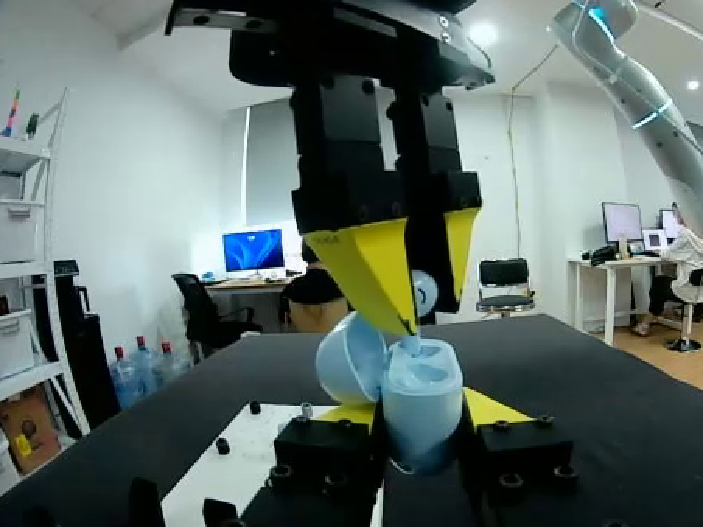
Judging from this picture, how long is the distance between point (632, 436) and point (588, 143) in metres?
3.040

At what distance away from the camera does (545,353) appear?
1.309ft

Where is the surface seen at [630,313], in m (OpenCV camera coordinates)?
(2.524, 0.469, 2.175)

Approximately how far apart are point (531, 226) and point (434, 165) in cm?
295.4

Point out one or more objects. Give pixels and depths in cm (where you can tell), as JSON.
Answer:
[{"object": "light blue earbud case", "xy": [425, 398], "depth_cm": 8.4}, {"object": "small light blue earbud", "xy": [422, 296]}]

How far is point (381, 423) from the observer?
0.096 metres

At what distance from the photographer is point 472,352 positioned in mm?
464

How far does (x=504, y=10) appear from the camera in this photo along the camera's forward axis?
149.4 centimetres

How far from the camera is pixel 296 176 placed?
3.029 meters

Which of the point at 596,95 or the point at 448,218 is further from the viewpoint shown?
the point at 596,95

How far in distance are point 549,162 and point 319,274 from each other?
2.240 m

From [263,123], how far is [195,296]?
1926mm

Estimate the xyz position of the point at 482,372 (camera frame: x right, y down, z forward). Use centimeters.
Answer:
(16.4, 14.2, 38.0)

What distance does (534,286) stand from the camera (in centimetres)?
261.9

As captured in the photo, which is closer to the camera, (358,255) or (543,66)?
(358,255)

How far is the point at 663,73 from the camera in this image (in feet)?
4.953

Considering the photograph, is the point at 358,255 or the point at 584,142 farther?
the point at 584,142

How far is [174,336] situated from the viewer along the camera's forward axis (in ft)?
7.860
